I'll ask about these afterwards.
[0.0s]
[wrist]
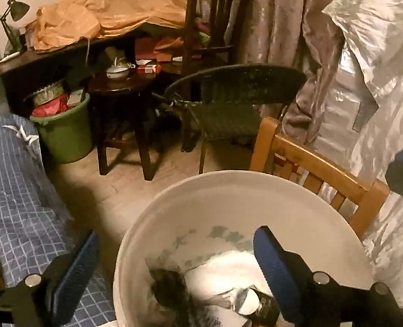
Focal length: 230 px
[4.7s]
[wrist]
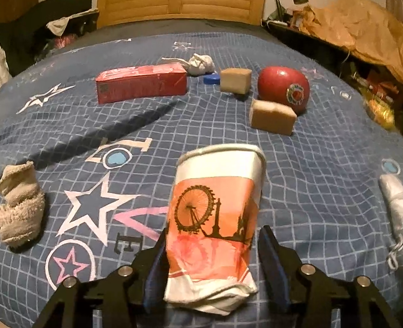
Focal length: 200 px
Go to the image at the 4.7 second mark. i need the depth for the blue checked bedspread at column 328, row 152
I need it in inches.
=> 7.8
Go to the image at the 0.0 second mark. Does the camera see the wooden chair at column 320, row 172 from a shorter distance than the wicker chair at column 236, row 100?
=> Yes.
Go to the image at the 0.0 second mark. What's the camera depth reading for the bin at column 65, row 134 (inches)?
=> 41.1
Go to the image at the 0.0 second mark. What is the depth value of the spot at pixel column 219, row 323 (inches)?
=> 10.7
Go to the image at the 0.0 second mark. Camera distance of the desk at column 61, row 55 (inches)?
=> 36.5
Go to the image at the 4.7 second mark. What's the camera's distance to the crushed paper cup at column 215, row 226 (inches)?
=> 3.8
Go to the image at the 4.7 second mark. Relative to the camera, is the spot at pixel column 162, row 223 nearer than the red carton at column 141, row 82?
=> Yes.
